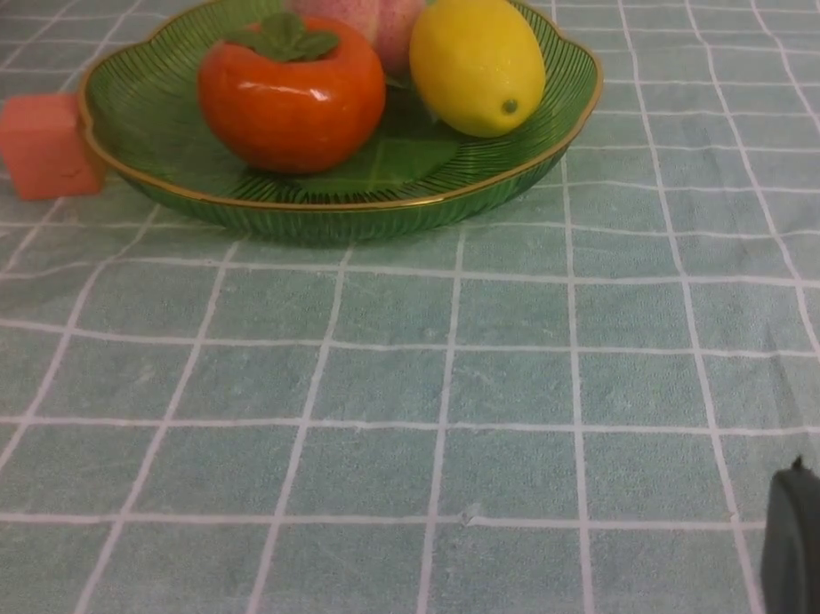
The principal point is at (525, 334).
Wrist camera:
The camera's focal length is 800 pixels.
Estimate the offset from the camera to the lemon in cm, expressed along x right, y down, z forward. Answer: (-2.4, -13.7, 38.6)
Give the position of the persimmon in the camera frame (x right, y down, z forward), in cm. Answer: (-10.4, -11.4, 35.8)
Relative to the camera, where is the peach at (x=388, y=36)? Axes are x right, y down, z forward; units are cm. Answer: (-7.2, -15.6, 42.4)
